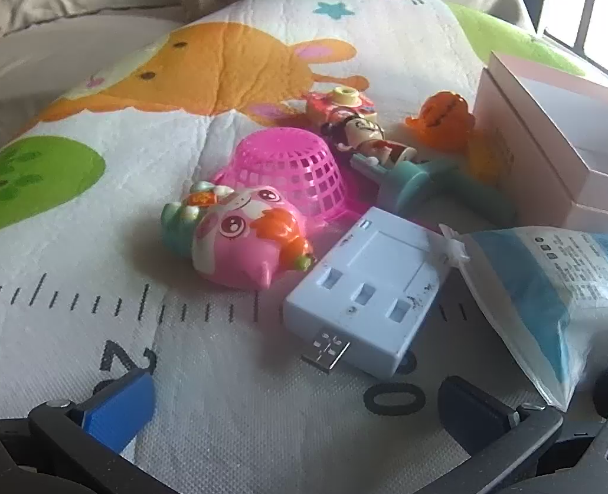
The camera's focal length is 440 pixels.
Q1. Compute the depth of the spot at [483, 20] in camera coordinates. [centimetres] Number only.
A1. 47.7

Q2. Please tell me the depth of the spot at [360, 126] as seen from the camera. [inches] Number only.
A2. 10.0

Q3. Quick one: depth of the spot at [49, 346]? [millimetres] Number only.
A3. 150

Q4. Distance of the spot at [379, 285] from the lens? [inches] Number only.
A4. 6.7

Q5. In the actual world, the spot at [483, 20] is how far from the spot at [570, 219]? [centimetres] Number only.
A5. 41.9

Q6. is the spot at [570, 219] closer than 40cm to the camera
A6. yep

